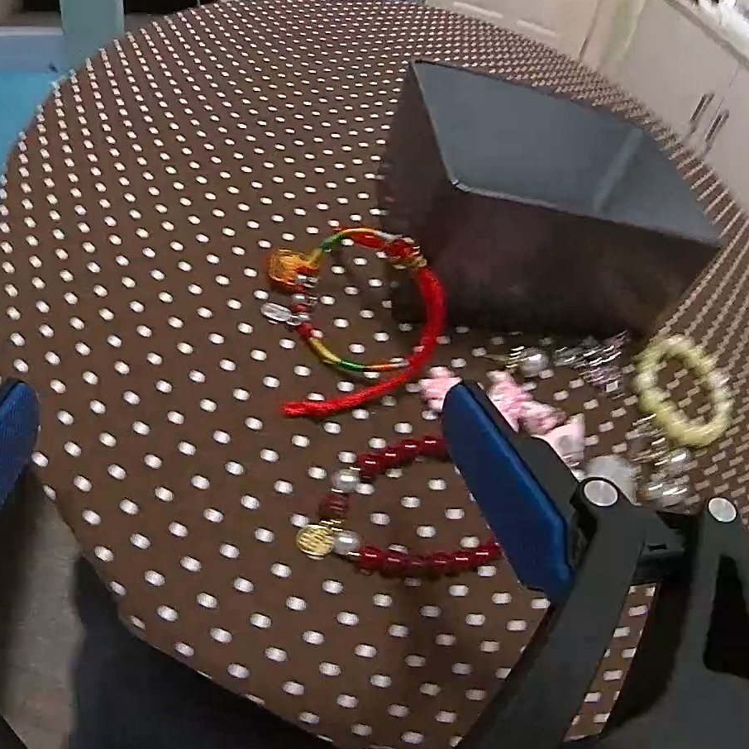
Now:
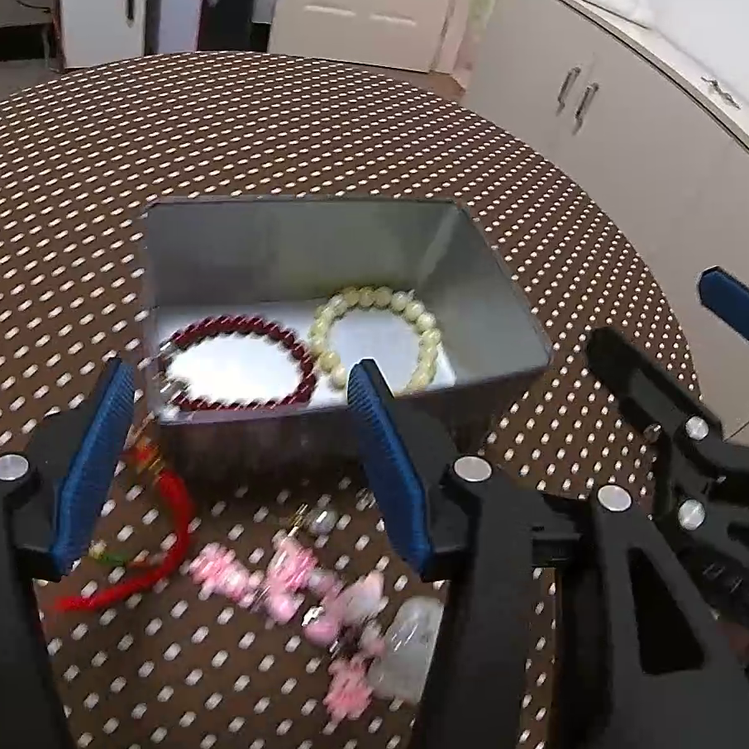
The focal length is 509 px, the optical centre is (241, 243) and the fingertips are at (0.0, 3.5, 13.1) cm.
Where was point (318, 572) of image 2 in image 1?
[535, 404]
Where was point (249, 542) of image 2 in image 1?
[469, 373]
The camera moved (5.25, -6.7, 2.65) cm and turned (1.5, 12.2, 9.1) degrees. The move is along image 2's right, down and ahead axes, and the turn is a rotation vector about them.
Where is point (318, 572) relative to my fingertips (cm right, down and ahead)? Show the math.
Match in image 1: (535, 404)
Lens distortion: too large to triangulate
Depth ~ 15.1 cm
Right of the camera ~ 2.7 cm
Down from the camera ~ 11.6 cm
Offset = (right, down, depth) - fingertips = (2.7, 11.6, 15.1) - (0.0, 3.5, 13.1) = (2.7, 8.1, 2.0) cm
Would the fingertips close on that exact spot? no
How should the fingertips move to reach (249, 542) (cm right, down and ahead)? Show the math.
Match in image 1: (469, 373)
Lens distortion: too large to triangulate
Depth ~ 16.4 cm
Right of the camera ~ 0.3 cm
Down from the camera ~ 11.0 cm
Offset = (right, down, depth) - fingertips = (0.3, 11.0, 16.4) - (0.0, 3.5, 13.1) = (0.3, 7.5, 3.3) cm
Would the fingertips close on that exact spot? no
